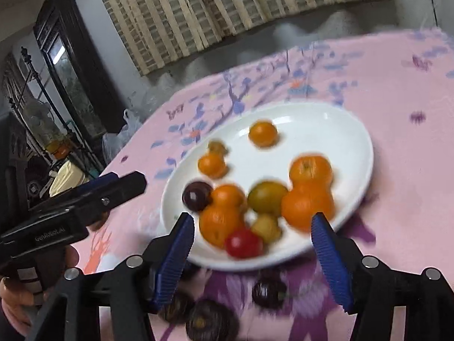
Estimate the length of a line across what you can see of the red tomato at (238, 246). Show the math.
True size ≈ 3.0 cm
Edges: (226, 252), (260, 237)
Size in pixels = sqrt((260 - 226)^2 + (252 - 237)^2) = 37 px
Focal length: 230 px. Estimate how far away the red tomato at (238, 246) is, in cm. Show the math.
Depth = focal length * true size / size in pixels = 230 * 3.0 / 37 = 18.6 cm
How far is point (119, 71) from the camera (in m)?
1.367
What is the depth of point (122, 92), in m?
1.484
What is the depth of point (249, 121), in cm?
36.0
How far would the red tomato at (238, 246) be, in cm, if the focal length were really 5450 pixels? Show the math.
Depth = focal length * true size / size in pixels = 5450 * 3.0 / 37 = 441.9 cm
